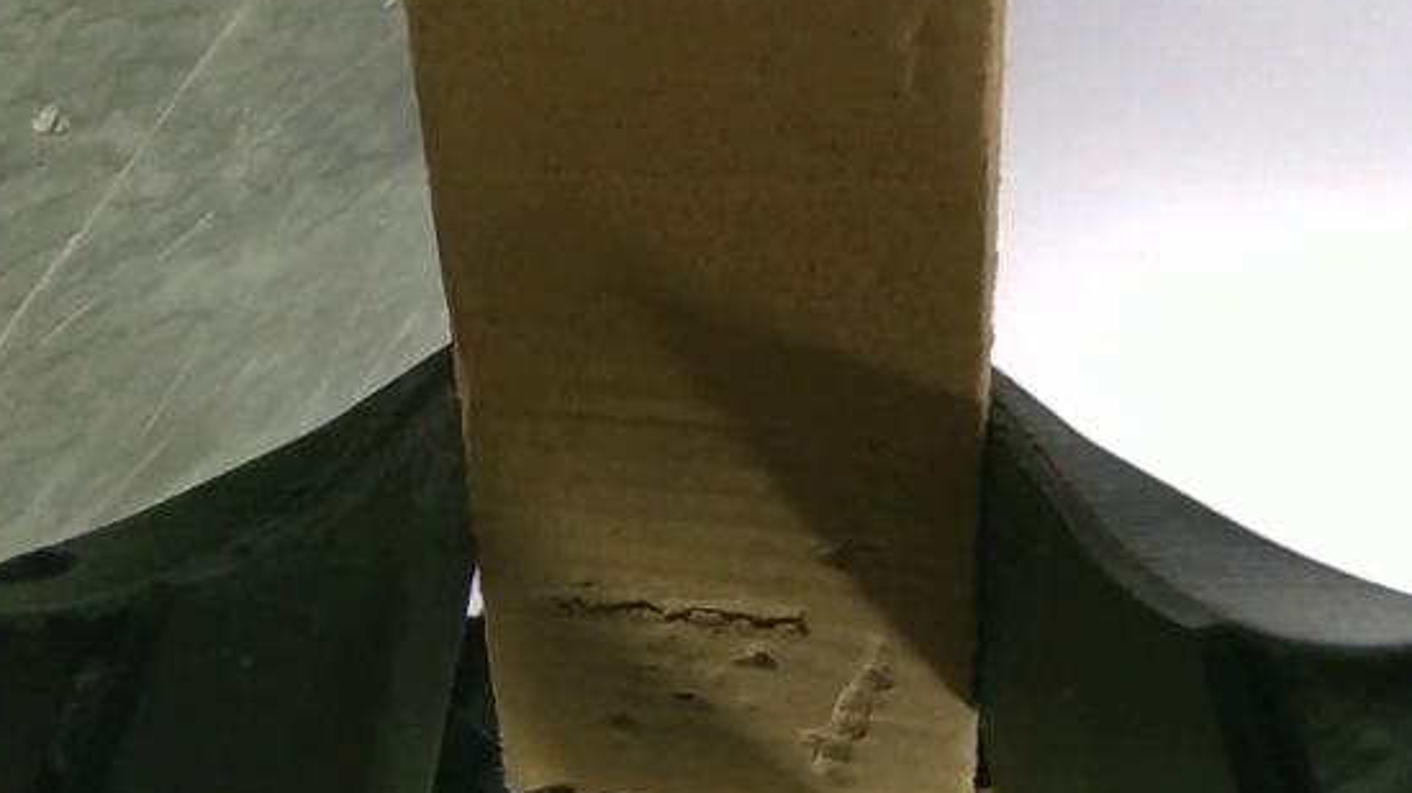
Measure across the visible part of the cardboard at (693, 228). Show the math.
Actual size ≈ 5.7 cm
Edges: (437, 228), (992, 228)
Apparent size = 992 - 437 = 555 px
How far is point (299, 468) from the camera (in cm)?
10.0
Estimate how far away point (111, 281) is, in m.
0.234
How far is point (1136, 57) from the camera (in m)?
0.670
